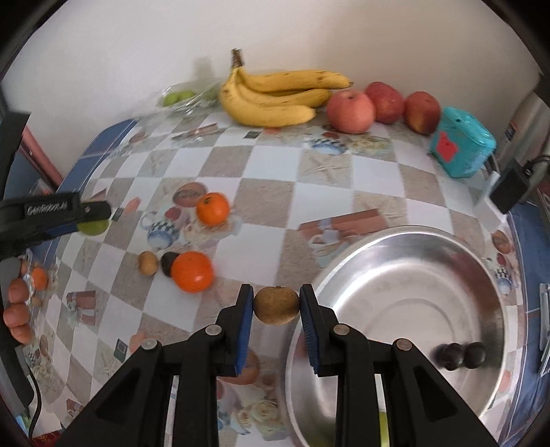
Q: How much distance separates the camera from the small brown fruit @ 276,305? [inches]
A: approx. 4.4 inches
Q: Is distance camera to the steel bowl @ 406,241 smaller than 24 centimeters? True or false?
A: true
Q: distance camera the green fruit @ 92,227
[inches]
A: approx. 5.9 inches
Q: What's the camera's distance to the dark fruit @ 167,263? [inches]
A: approx. 7.6 inches
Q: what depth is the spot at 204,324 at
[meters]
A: approx. 0.176 meters
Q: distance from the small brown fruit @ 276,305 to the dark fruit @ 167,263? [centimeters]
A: approx. 13.6 centimeters
